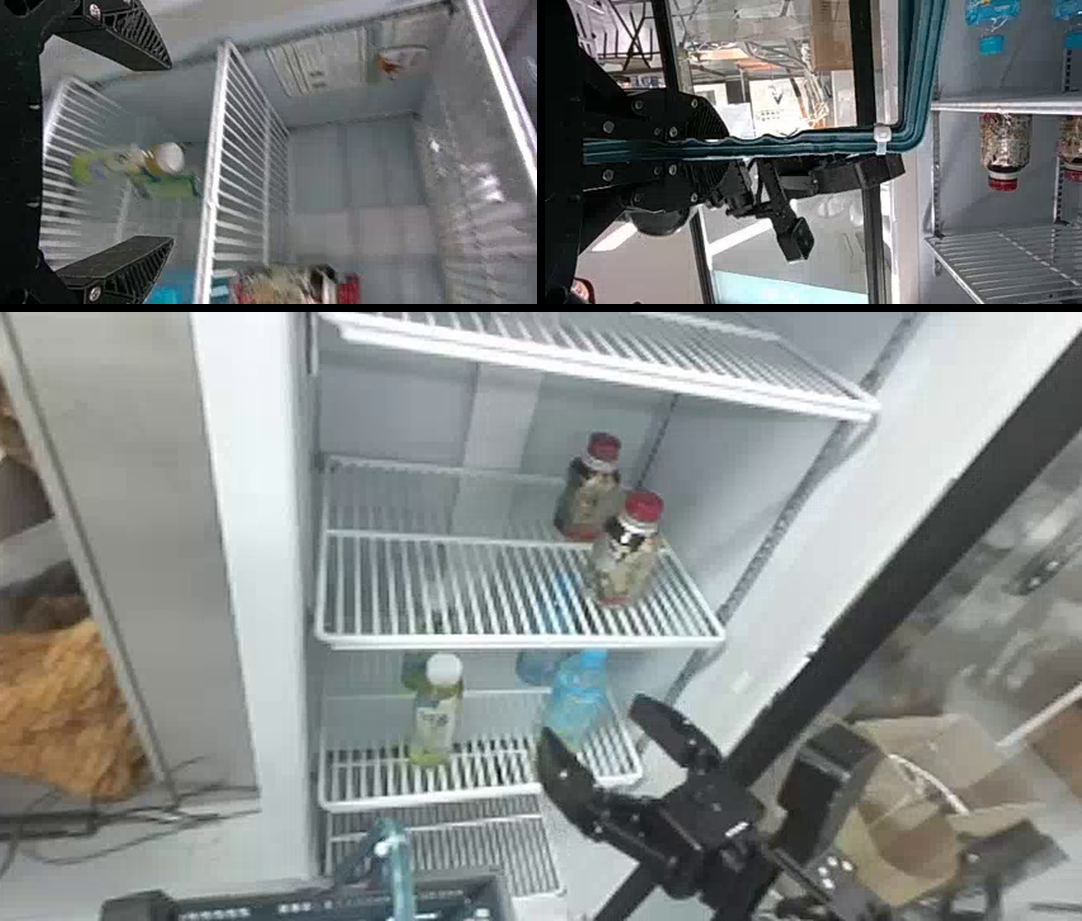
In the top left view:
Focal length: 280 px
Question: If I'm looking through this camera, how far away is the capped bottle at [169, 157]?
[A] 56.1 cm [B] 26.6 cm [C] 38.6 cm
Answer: C

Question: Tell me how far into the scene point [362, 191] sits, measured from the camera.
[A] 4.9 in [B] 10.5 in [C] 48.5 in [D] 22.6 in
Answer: D

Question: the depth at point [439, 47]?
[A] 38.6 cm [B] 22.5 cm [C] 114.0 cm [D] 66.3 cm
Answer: A

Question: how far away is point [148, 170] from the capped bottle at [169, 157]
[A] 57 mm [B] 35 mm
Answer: B

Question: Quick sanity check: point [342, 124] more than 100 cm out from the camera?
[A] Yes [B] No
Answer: B

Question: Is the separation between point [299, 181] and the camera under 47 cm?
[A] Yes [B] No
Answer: B

